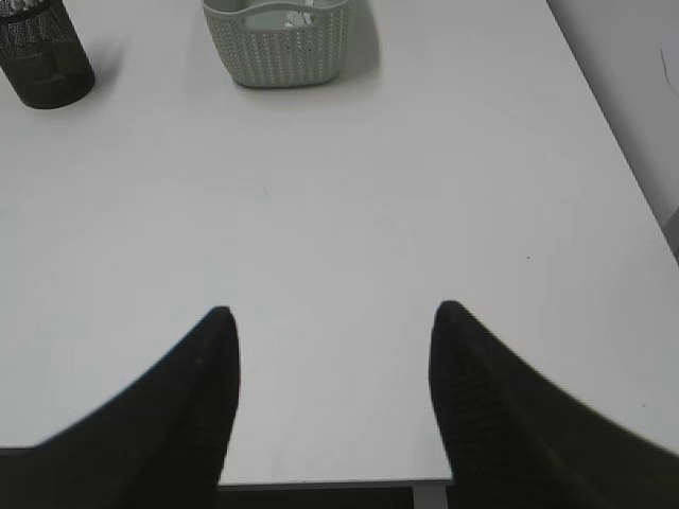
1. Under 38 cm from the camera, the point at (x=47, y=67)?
No.
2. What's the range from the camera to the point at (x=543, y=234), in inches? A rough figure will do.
Approximately 17 in.
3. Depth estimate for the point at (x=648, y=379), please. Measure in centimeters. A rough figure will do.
Approximately 35 cm.
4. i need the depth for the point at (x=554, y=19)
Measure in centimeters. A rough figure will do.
Approximately 60 cm.
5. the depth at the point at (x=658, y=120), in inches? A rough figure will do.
Approximately 19 in.
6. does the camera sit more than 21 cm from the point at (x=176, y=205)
Yes.
